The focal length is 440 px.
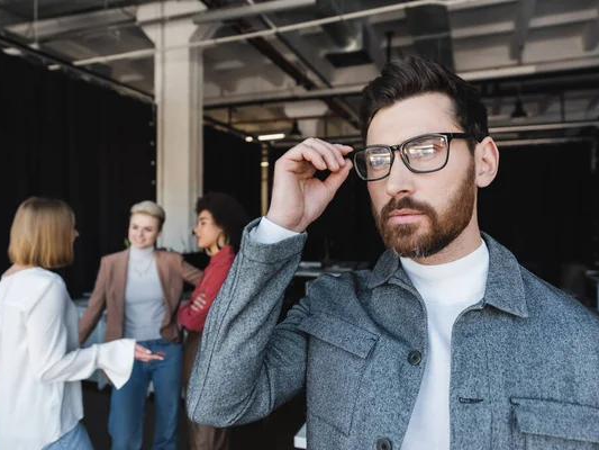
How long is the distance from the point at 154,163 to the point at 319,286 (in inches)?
199

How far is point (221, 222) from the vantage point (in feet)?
8.91

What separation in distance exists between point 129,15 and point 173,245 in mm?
2903

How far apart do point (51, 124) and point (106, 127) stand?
0.69 metres

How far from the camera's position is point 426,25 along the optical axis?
17.2 ft

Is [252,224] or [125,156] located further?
[125,156]

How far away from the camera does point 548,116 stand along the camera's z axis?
34.3ft

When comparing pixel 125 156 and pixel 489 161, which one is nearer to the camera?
pixel 489 161

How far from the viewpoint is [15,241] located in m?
1.91

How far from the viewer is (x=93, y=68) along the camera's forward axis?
7495 mm

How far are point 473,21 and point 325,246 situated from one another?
4456 millimetres

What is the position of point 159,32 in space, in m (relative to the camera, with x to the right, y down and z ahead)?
(-1.77, -2.42, 5.55)

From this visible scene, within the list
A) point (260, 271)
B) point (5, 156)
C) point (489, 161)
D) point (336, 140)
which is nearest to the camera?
point (260, 271)

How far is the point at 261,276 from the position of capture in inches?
33.5

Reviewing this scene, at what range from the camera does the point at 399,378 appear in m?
0.86

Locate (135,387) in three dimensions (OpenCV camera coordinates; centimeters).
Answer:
(-100, 99, 269)

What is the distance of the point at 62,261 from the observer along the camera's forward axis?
1.98m

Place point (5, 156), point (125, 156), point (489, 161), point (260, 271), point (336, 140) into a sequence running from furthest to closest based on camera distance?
point (336, 140)
point (125, 156)
point (5, 156)
point (489, 161)
point (260, 271)

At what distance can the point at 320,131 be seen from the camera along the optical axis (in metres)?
10.5

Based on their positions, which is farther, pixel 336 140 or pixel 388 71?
pixel 336 140

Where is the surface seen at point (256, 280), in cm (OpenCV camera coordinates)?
(-8, 11, 85)

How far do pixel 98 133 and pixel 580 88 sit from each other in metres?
6.69

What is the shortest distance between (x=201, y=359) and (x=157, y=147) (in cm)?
524
